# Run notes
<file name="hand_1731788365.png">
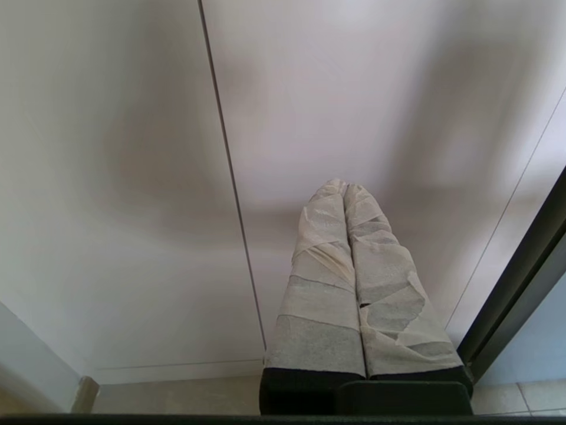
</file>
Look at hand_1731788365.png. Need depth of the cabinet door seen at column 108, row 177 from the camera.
22.0 in
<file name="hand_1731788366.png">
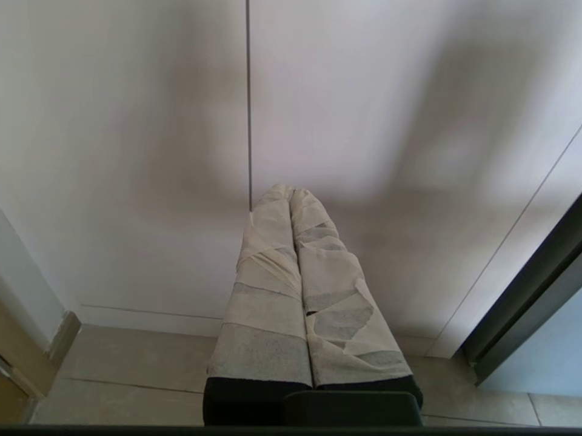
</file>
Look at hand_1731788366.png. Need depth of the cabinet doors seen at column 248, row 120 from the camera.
21.8 in
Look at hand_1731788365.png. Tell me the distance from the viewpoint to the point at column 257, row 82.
18.3 in
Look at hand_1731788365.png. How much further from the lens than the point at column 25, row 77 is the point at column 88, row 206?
5.7 in
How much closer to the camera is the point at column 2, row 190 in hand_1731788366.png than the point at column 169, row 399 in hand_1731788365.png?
17.5 in
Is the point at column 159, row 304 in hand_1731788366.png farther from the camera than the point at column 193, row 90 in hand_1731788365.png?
Yes
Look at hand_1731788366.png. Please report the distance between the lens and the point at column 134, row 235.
29.3 in
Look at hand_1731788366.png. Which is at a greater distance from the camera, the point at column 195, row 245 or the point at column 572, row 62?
The point at column 195, row 245
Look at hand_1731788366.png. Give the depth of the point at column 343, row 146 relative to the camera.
23.0 in
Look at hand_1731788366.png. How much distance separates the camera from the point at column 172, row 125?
22.1 in
